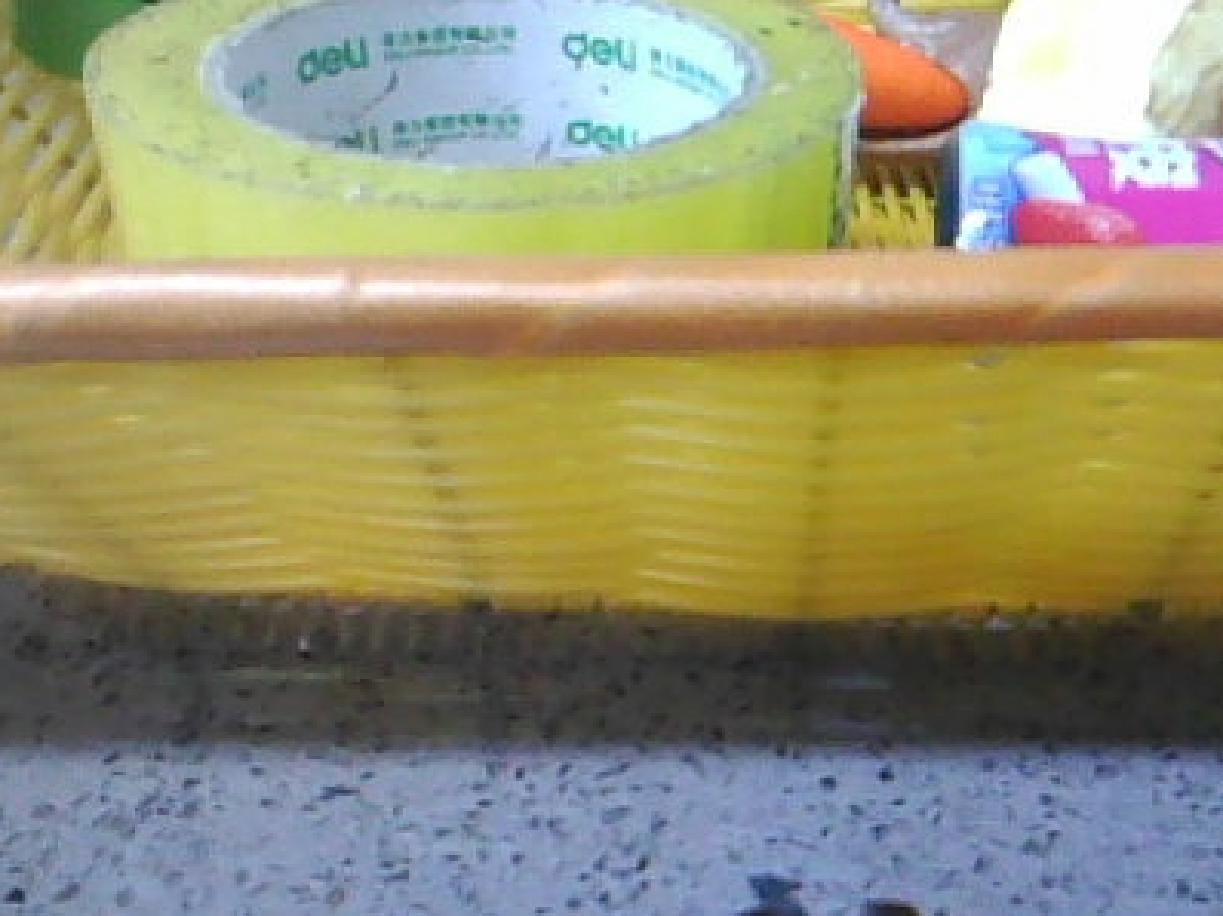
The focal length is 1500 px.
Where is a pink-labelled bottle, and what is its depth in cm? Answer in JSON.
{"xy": [1221, 182], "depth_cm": 20.9}
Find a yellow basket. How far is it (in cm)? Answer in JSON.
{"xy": [803, 471], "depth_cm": 16.7}
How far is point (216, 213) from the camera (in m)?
0.190
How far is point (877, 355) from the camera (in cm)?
14.7
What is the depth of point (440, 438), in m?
0.159
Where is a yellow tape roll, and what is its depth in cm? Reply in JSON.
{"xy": [483, 109], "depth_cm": 26.8}
